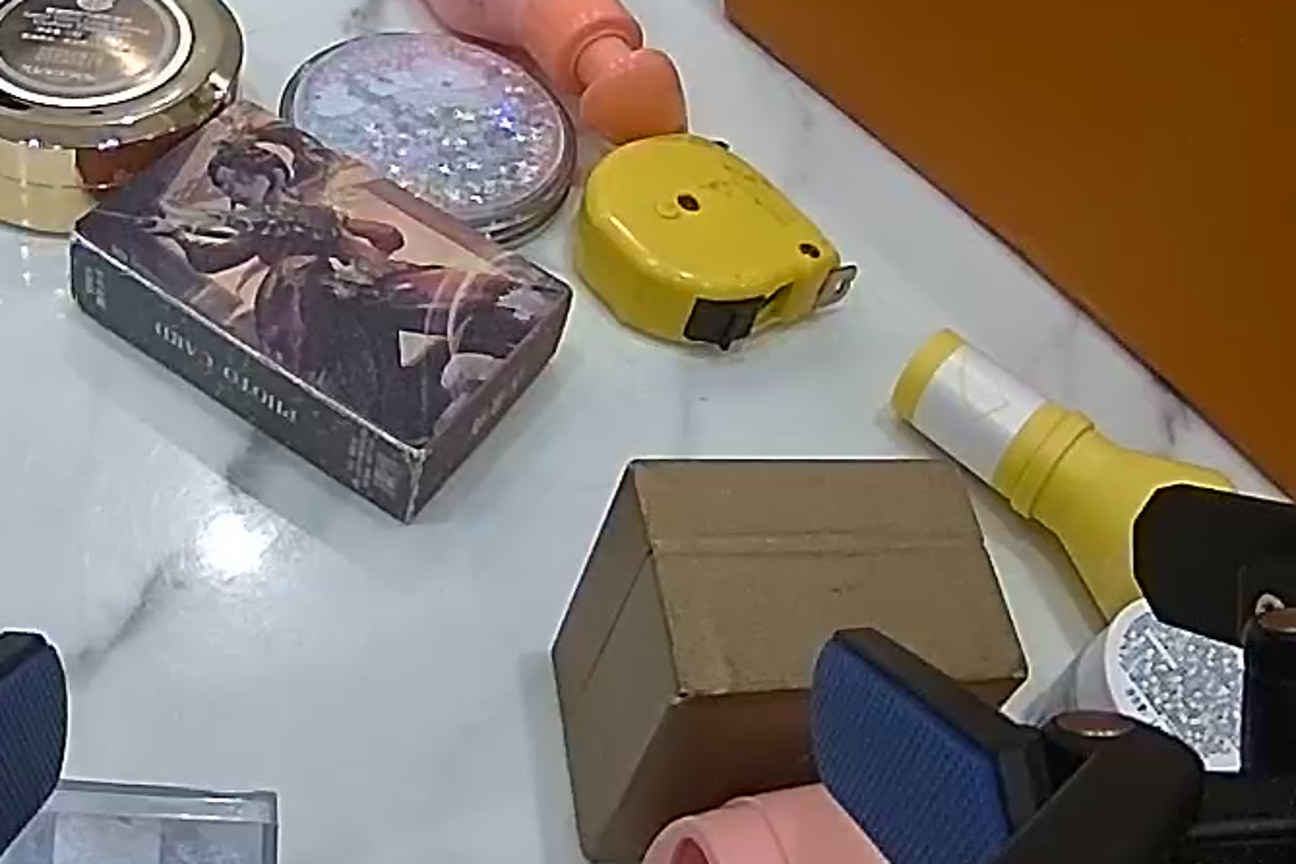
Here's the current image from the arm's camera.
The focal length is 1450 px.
Moving a pointer leftward across the image, is the yellow bottle at [1050, 446] reached after the glitter compact?
Answer: no
Does a push to the left in the image carry the yellow tape measure toward or away from the glitter compact?
Answer: toward
